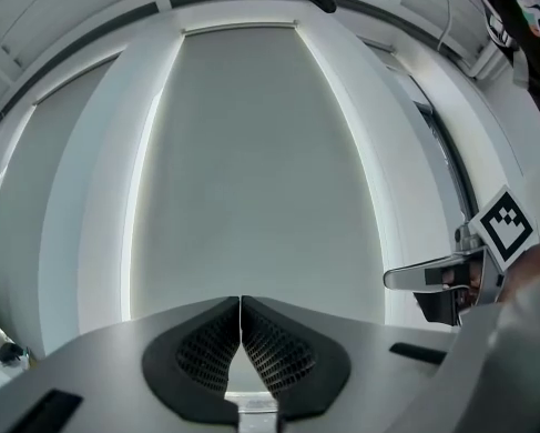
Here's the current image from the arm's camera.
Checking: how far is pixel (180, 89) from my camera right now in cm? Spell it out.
sixty centimetres
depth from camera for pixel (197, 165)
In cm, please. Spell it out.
fifty-one centimetres
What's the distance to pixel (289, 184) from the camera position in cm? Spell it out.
fifty-three centimetres
